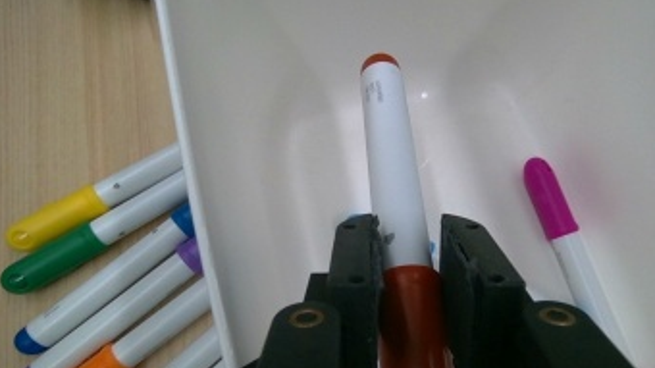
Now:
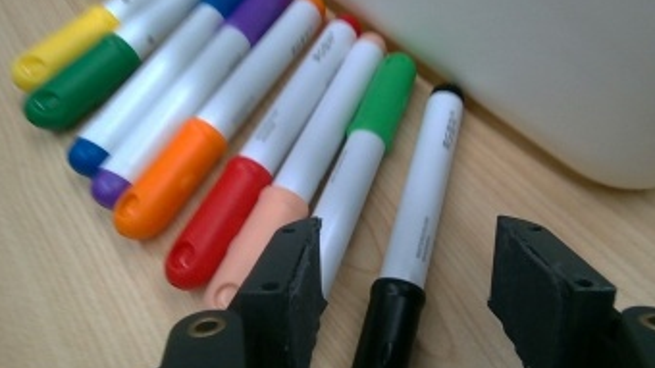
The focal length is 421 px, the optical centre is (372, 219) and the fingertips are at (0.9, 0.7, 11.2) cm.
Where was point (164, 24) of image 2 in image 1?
[136, 221]
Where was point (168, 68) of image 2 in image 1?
[113, 283]
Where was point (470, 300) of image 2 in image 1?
out of view
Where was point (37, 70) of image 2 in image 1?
[22, 240]
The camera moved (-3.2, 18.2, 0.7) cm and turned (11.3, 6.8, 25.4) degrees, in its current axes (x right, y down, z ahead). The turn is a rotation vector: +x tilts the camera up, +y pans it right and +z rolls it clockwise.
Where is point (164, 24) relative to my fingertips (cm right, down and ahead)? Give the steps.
Same point in image 1: (136, 221)
Lens distortion: small
Corrected for the turn = (136, 221) rotated by (-11.3, -6.8, -25.4) degrees = (100, 433)
Disparity in y = 433 - 24 = 409 px
Pixels from centre = 433 - 219 = 214 px
Depth = (focal length * move down - pixels from centre * move ahead) / disparity = (421 * 18.2 - 214 * 0.7) / 409 = (7662.2 - 149.8) / 409 = 7512.4 / 409 = 18.4 cm
Right of the camera: about -9.2 cm
Down from the camera: about -8.7 cm
Offset = (right, down, depth) - fingertips = (-9.2, -8.7, 18.4) - (0.9, 0.7, 11.2) = (-10.1, -9.4, 7.2) cm
Between the fingers? no
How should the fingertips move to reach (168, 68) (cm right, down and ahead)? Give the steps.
Same point in image 1: (113, 283)
Lens distortion: small
Corrected for the turn = (113, 283) rotated by (-11.3, -6.8, -25.4) degrees = (97, 517)
Disparity in y = 517 - 68 = 449 px
Pixels from centre = 517 - 219 = 298 px
Depth = (focal length * move down - pixels from centre * move ahead) / disparity = (421 * 18.2 - 298 * 0.7) / 449 = (7662.2 - 208.6) / 449 = 7453.6 / 449 = 16.6 cm
Right of the camera = (x - centre x) * depth / focal length = (168 - 372) * 16.6 / 421 = -8.0 cm
Down from the camera = (y - centre y) * depth / focal length = (68 - 219) * 16.6 / 421 = -6.0 cm
Offset = (right, down, depth) - fingertips = (-8.0, -6.0, 16.6) - (0.9, 0.7, 11.2) = (-8.9, -6.7, 5.4) cm
Between the fingers? no
